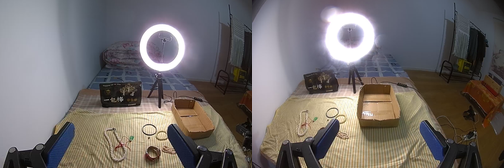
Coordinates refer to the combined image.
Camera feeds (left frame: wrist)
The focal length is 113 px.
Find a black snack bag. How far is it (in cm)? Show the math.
Pixel: (120, 94)
Edge pixels: (100, 95), (141, 93)
Apparent span = √((141 − 100)² + (95 − 93)²) = 41 px
True span ≈ 23.9 cm
Depth = focal length × true span ÷ apparent span = 113 × 23.9 ÷ 41 = 65.9 cm
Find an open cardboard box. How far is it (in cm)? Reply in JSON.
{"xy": [192, 120], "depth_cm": 51.0}
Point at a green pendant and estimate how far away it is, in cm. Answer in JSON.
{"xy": [131, 138], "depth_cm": 45.6}
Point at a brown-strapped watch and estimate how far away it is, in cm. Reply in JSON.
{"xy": [153, 153], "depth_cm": 37.9}
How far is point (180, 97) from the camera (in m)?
0.735
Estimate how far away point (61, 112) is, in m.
0.558
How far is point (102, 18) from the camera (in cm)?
129.3
